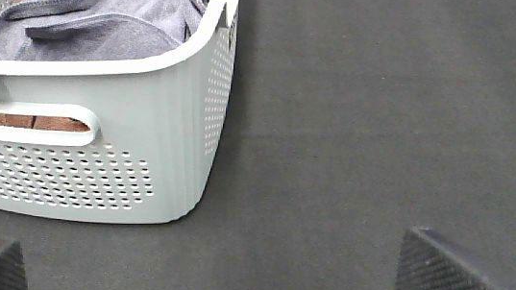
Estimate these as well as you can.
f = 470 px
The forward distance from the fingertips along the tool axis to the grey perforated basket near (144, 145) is 8 in.
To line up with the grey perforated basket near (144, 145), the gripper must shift left.
